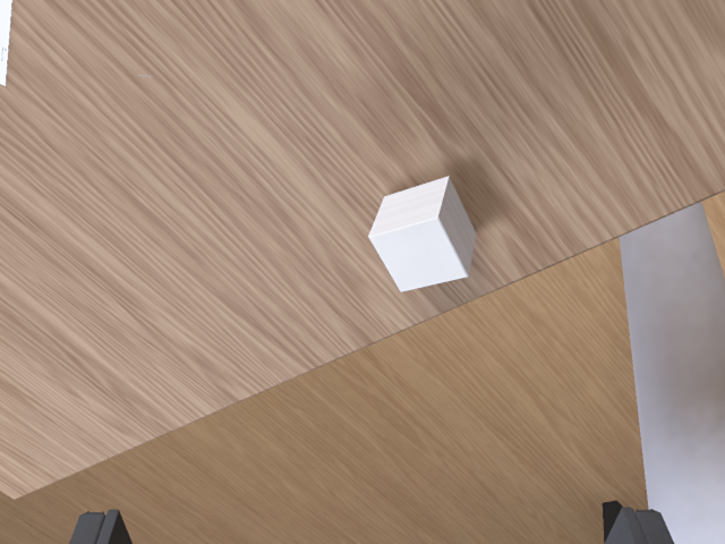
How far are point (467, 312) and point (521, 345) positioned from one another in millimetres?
161

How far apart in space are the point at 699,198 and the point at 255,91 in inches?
4.90

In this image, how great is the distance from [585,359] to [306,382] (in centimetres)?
78.2

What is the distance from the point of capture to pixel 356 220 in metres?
0.196

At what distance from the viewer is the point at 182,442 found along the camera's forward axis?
222.1 cm

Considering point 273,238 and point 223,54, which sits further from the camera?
point 273,238

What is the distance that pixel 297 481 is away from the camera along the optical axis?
2192mm

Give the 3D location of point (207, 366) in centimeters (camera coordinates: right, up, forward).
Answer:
(-6.8, -4.1, 26.7)

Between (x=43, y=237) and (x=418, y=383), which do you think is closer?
(x=43, y=237)

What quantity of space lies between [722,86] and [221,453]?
2255mm

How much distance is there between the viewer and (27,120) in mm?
203

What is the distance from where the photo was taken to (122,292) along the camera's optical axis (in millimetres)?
249

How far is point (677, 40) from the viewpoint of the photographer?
0.140m

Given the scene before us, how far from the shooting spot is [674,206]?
0.546 ft

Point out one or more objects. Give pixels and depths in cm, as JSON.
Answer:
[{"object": "block", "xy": [424, 235], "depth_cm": 16.6}]

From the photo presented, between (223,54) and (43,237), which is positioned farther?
(43,237)

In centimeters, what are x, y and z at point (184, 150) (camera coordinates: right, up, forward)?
(-5.7, 3.9, 19.4)

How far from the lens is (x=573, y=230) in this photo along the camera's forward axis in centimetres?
17.9
